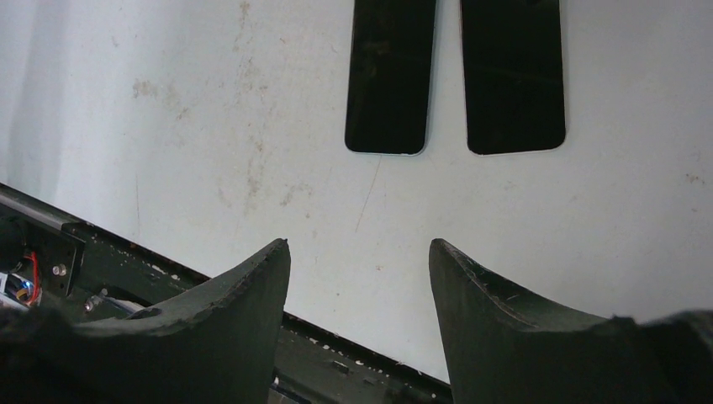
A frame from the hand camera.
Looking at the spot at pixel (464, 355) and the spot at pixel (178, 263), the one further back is the spot at pixel (178, 263).
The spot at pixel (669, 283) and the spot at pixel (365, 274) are 22.2 cm apart.
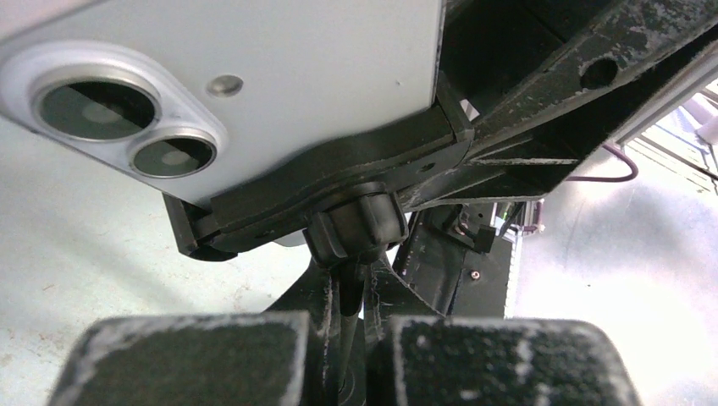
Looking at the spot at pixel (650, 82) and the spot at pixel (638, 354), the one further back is the spot at pixel (638, 354).
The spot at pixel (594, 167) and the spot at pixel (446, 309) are 40.5 cm apart.
